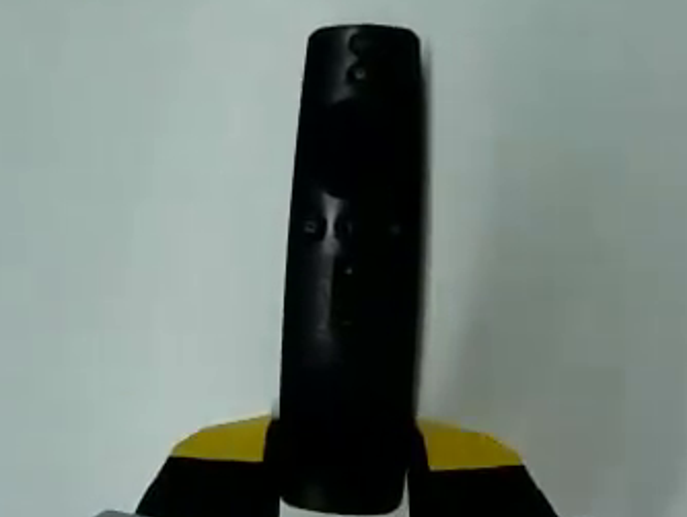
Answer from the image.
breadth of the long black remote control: 1.5 inches
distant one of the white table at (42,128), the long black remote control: the white table
